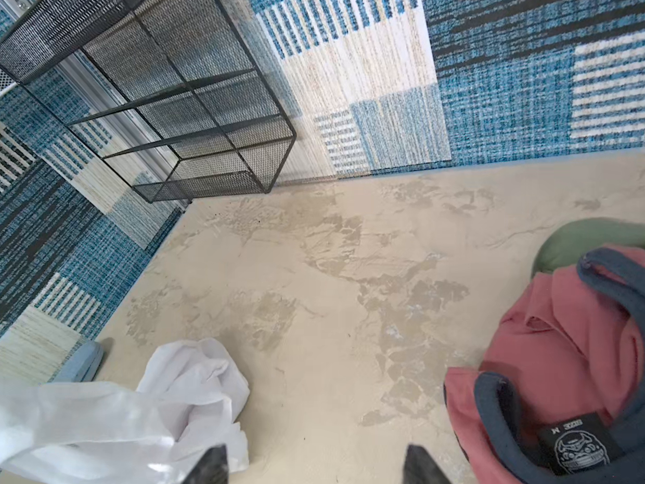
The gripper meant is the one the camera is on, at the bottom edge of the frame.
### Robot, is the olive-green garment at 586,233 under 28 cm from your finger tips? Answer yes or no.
No.

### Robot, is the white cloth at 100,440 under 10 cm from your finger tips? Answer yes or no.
No.

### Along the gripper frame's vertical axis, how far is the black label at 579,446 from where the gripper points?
9.4 cm down.

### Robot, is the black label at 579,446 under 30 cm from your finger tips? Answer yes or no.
Yes.

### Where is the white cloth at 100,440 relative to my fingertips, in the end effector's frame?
14.3 cm to the left, then 11.5 cm down, then 10.3 cm forward.

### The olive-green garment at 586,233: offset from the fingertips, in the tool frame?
26.0 cm to the right, then 3.3 cm down, then 24.6 cm forward.

